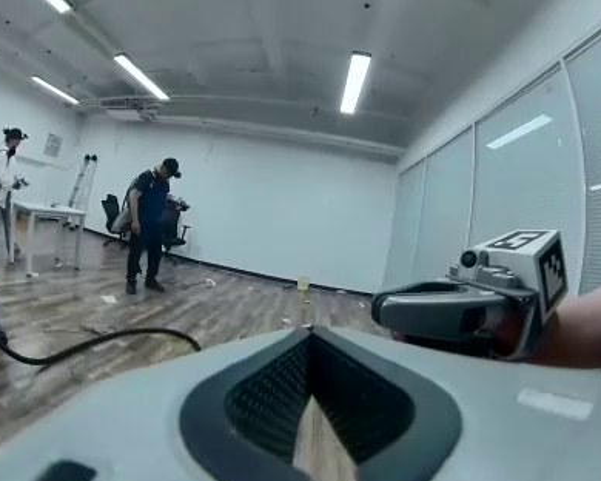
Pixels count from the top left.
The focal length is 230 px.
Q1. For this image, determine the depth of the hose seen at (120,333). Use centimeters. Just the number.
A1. 155

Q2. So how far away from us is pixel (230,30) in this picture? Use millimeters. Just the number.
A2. 2535

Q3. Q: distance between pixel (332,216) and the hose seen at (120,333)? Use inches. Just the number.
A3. 140

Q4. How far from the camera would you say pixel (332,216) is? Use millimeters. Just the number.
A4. 4237

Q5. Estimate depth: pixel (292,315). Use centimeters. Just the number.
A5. 287

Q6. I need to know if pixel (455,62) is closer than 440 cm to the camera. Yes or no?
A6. Yes

